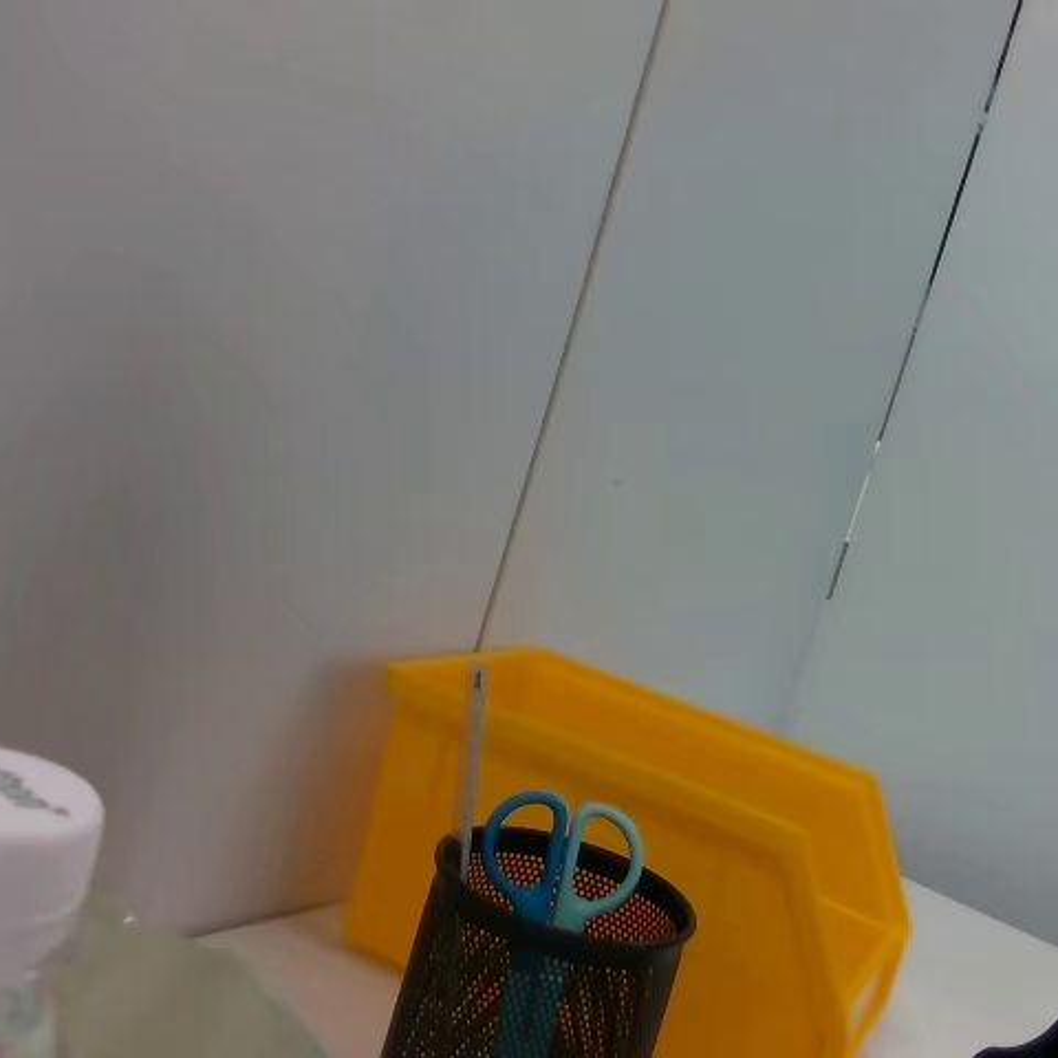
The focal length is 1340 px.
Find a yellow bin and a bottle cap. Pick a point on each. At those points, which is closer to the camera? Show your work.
Yellow bin: at (693, 829), depth ≈ 49.5 cm
Bottle cap: at (16, 821), depth ≈ 16.2 cm
Comparison: 16.2 < 49.5
Closer to the camera: bottle cap
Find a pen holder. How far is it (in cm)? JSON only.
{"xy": [543, 970], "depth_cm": 37.2}
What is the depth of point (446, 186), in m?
0.516
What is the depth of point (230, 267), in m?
0.446
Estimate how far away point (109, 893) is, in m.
0.488
